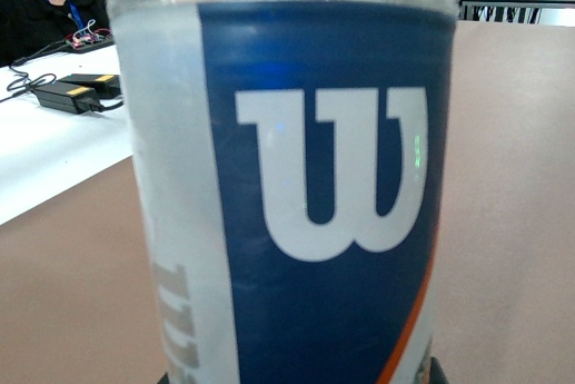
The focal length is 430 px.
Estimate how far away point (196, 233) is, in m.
0.08
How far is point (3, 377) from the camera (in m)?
0.27
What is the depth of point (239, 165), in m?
0.07
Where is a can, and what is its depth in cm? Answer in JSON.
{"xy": [285, 77], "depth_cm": 6.7}
